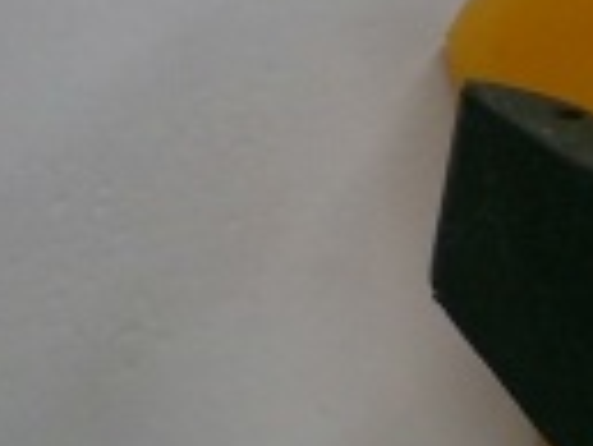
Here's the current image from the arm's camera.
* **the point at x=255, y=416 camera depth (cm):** 17
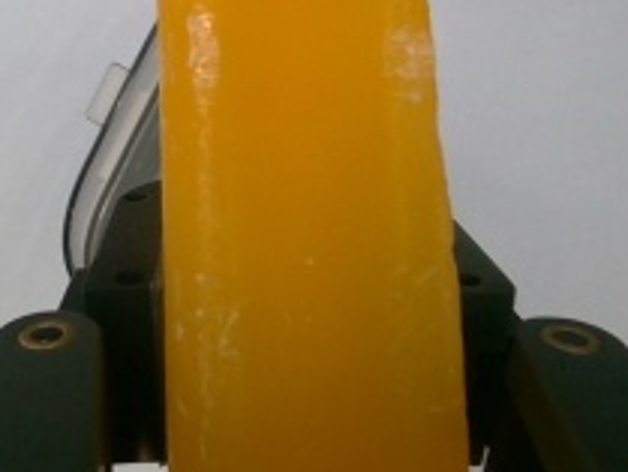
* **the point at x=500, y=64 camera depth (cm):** 27
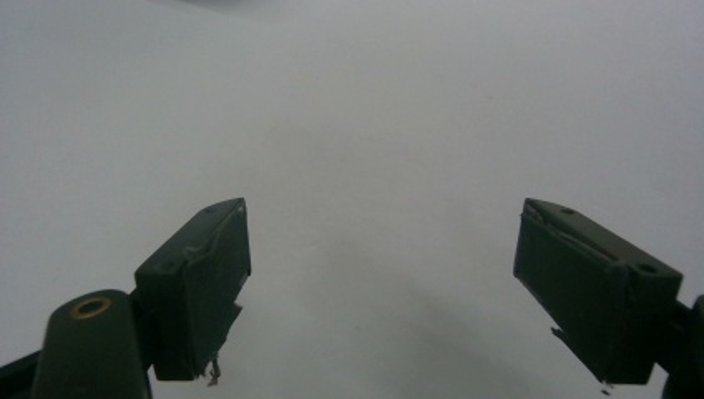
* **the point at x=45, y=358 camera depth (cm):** 5
